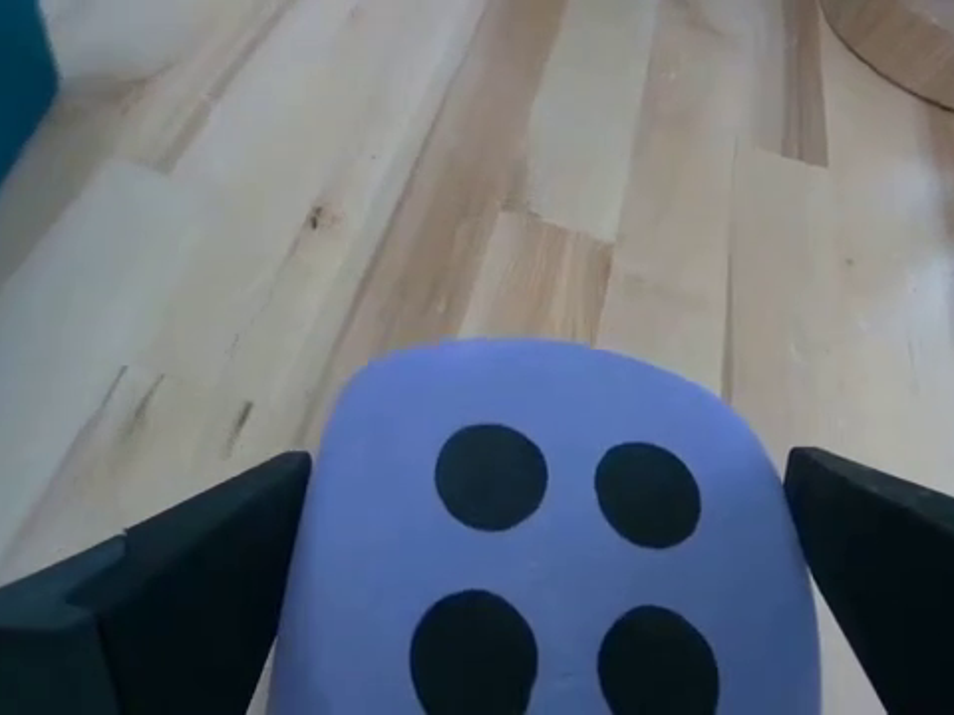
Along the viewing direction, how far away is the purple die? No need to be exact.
~4 inches
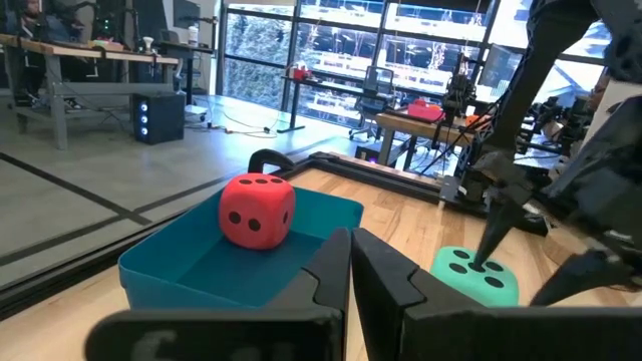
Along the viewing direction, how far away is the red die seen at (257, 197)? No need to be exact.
~16 inches
